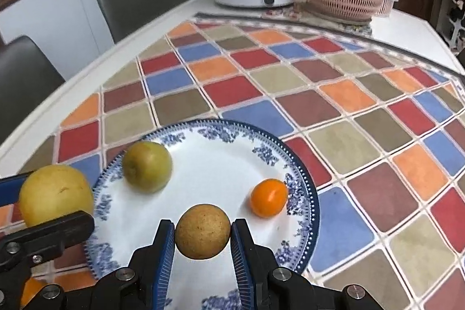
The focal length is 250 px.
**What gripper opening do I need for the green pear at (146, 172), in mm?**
49 mm.

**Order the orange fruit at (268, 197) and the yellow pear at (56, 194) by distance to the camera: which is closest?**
The yellow pear.

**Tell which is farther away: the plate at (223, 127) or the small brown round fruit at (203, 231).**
The plate.

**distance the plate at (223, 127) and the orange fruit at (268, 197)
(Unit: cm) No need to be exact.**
11 cm.

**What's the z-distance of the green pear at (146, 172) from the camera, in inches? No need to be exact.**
9 in.

